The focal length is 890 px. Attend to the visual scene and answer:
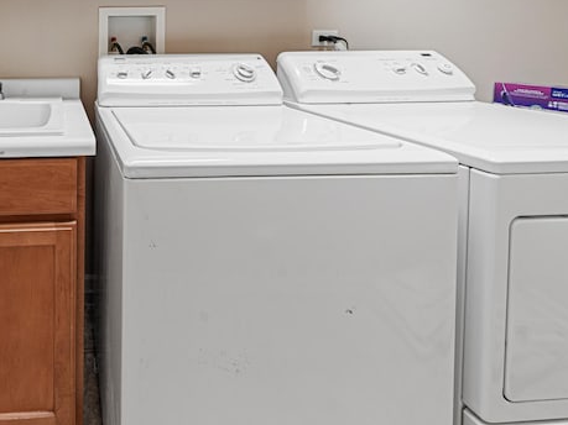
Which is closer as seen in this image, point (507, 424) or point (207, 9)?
point (507, 424)

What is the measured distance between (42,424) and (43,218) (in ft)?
1.53

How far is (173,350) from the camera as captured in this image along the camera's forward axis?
1.50 metres

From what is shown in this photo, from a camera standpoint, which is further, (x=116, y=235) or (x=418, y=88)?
(x=418, y=88)

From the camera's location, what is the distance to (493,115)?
2.31 metres

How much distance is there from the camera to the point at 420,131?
190 centimetres

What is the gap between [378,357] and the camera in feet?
5.12

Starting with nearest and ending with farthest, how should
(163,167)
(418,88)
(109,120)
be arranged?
1. (163,167)
2. (109,120)
3. (418,88)

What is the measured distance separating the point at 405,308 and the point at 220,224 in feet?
1.16

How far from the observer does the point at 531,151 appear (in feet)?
5.22

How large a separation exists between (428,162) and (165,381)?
1.90ft

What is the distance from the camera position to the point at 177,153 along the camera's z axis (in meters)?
1.51

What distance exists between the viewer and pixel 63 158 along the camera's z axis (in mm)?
1924

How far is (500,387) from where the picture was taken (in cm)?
158

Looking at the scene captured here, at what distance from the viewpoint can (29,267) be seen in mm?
1939

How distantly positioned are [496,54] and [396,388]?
1896 mm

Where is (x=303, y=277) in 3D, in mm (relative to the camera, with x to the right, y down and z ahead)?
(34, 110, 1515)

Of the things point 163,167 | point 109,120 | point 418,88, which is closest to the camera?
point 163,167

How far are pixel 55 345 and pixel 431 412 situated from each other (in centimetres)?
86

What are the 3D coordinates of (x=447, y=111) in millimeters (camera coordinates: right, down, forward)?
(444, -274, 2420)

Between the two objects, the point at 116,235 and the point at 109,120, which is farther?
the point at 109,120

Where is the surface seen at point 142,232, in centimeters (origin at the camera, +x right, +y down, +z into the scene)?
(-23, 3, 145)

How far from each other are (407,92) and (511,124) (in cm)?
65
